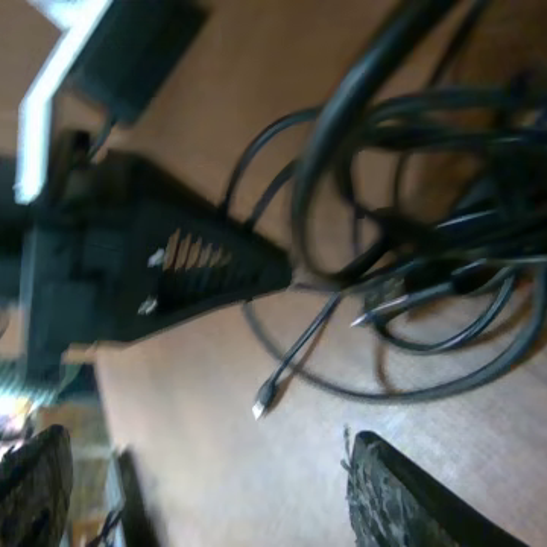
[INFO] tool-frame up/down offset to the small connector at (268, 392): 0.108 m down
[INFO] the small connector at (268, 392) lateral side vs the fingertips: Right
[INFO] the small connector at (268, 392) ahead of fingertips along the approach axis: 0.155 m
